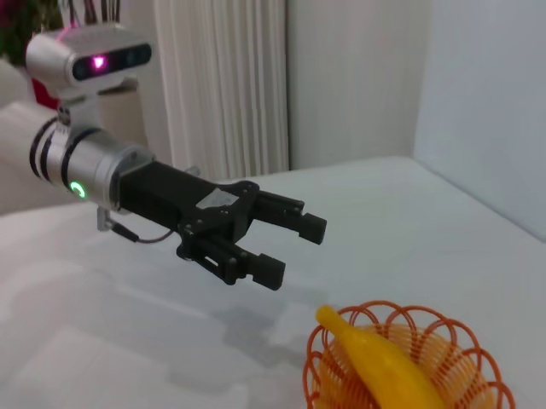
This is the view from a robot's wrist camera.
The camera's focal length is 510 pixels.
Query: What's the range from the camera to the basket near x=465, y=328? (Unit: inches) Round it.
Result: 14 inches
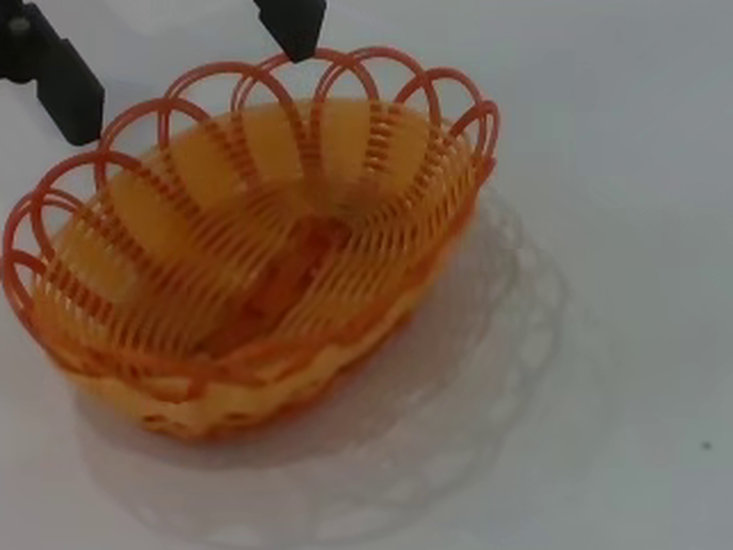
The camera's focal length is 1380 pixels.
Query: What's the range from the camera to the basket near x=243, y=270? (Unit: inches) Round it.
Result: 17 inches
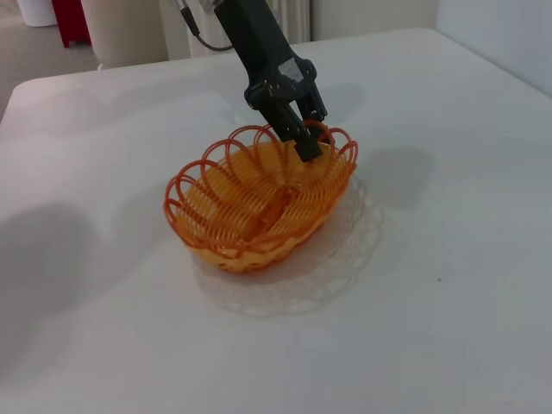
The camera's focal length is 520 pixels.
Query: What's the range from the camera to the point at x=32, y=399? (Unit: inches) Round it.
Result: 12 inches
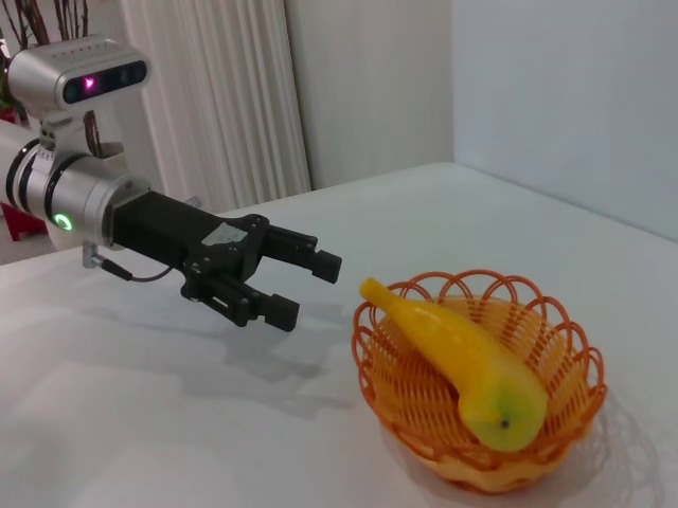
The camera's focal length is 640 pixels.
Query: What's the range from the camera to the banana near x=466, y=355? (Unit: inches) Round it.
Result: 14 inches
